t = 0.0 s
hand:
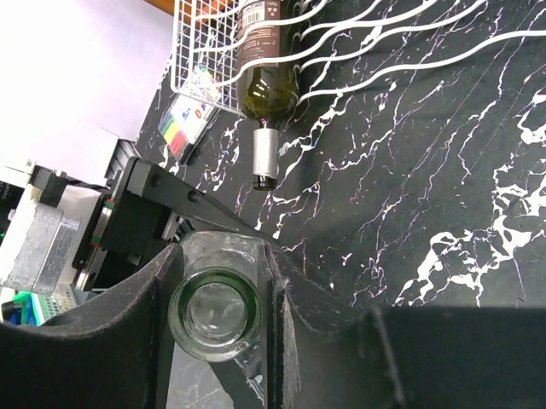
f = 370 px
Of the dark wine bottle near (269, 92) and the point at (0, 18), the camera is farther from the point at (0, 18).
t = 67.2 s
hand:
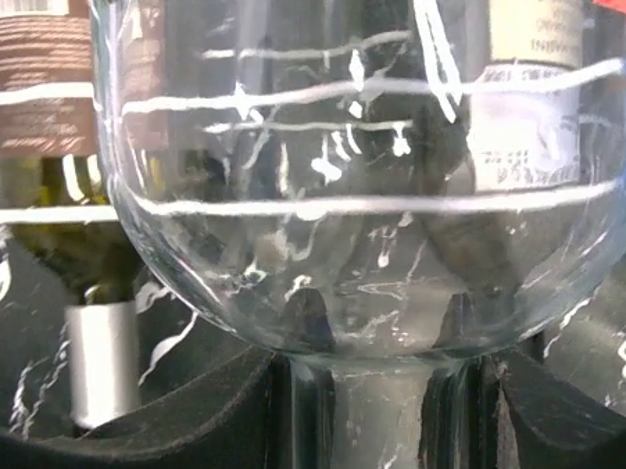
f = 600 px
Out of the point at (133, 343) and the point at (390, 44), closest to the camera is the point at (390, 44).
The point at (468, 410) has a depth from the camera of 9.7 centimetres.
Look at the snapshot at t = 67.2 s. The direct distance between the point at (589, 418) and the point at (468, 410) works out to 2.7 centimetres.
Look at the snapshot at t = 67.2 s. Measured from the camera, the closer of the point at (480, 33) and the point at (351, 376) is the point at (480, 33).
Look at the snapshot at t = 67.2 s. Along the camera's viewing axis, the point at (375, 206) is 7.3 centimetres out.
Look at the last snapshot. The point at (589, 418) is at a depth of 7.3 centimetres.
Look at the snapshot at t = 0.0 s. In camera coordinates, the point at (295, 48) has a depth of 45.4 centimetres.
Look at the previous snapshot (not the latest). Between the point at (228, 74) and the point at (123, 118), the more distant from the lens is the point at (123, 118).
